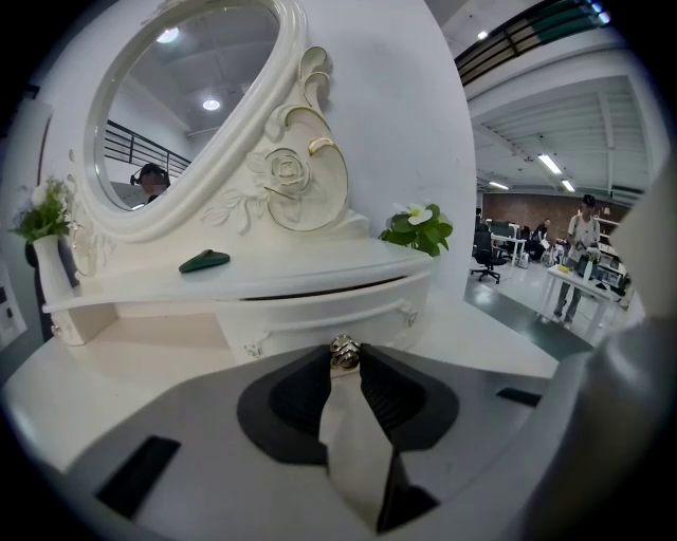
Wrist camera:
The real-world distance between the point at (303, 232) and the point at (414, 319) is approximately 17 centimetres.
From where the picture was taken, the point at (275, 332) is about 10 centimetres away.
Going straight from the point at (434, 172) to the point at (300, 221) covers 29 centimetres.
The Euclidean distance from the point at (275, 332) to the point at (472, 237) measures 47 centimetres.
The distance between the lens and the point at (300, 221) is 21 centimetres.
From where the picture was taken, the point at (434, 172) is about 27 centimetres away.
